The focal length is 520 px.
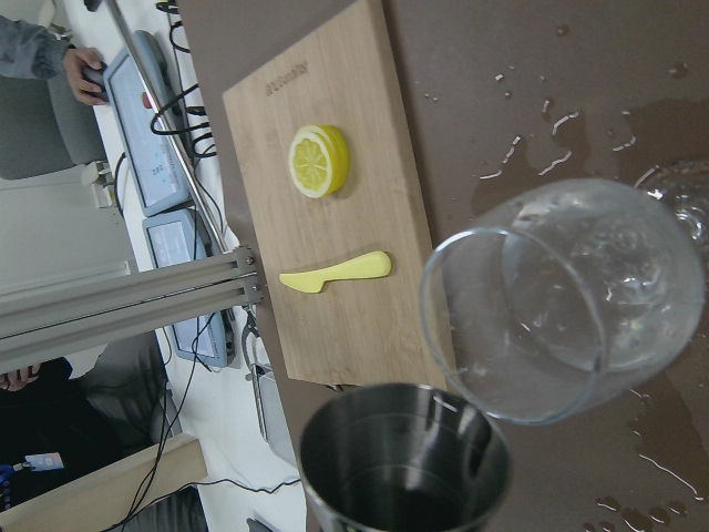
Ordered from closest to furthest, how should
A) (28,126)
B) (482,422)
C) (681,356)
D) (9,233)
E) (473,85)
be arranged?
(482,422)
(681,356)
(473,85)
(28,126)
(9,233)

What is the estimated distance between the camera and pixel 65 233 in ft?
7.297

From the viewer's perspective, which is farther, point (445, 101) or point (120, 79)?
point (120, 79)

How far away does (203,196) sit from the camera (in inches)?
32.64

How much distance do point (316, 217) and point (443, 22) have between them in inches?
8.10

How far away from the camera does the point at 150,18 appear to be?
34.70 inches

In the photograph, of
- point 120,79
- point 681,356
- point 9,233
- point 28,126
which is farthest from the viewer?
point 9,233

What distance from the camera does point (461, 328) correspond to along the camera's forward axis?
0.186m

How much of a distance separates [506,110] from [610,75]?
0.068 m

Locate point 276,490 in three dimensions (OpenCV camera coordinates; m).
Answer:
(-0.146, 0.410, 0.955)

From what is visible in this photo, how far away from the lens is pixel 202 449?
3.889 feet

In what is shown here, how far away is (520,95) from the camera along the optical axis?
0.338 meters

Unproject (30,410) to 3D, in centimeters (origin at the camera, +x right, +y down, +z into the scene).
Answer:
(-82.5, 36.0, 130.4)

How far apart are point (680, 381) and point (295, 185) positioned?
357mm

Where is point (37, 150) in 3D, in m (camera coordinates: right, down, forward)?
(-1.087, -0.407, 1.756)

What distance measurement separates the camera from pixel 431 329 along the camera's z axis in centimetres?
18.3

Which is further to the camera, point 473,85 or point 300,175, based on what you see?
point 300,175

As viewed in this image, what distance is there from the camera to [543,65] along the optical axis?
322mm

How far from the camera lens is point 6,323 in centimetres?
45.5

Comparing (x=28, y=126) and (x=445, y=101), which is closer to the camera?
(x=445, y=101)

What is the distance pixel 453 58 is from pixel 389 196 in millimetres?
114

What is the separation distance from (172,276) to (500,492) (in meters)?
0.452

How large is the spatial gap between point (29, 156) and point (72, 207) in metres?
0.536
